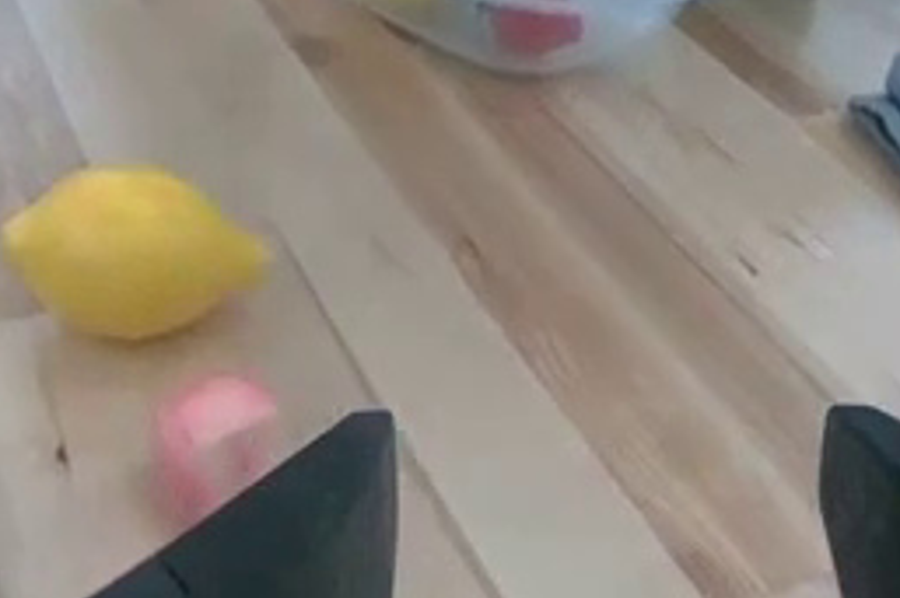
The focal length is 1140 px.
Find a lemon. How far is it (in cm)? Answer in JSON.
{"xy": [124, 246], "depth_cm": 26.9}
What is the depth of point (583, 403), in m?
0.303
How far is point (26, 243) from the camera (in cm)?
26.8
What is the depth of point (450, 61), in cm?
43.9
